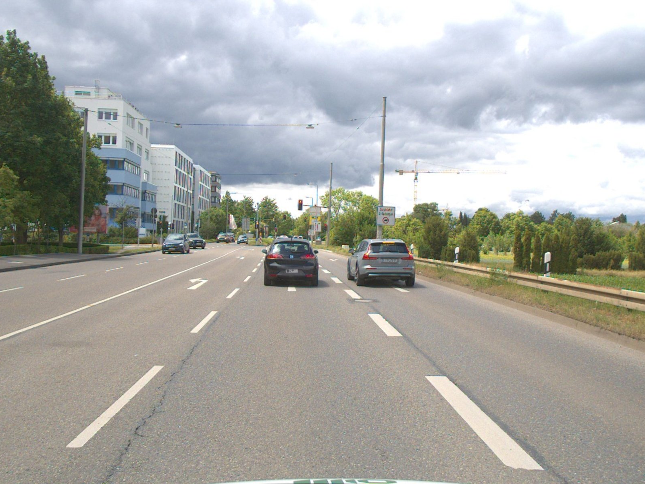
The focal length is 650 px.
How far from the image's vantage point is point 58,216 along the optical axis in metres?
47.6

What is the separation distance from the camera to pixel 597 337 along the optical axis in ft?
33.6

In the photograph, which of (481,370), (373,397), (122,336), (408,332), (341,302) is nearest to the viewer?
(373,397)

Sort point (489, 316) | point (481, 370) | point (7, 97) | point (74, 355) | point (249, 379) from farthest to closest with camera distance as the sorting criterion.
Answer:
point (7, 97)
point (489, 316)
point (74, 355)
point (481, 370)
point (249, 379)

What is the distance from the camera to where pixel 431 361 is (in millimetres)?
8296

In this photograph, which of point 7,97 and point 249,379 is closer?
point 249,379

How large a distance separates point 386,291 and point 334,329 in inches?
309

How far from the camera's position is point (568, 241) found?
64.7 metres

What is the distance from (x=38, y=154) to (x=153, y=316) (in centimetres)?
2974

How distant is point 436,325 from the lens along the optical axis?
11.5 metres

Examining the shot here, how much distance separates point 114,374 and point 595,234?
73503mm

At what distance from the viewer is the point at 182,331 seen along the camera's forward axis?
34.4 ft

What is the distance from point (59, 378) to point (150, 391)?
1.16 metres

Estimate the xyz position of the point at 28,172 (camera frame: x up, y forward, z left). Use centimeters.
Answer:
(400, 3925, 1786)

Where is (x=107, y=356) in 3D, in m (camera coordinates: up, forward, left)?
(-1.38, 8.18, 2.72)

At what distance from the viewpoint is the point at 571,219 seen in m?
74.5

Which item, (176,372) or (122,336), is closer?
(176,372)

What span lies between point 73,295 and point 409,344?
9.98 meters

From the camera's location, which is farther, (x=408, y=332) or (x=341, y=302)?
(x=341, y=302)

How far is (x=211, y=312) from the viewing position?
43.2ft

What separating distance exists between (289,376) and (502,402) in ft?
7.61

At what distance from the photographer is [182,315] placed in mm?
12506

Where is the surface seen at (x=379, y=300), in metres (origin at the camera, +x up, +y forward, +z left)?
(-1.36, 15.95, -1.40)
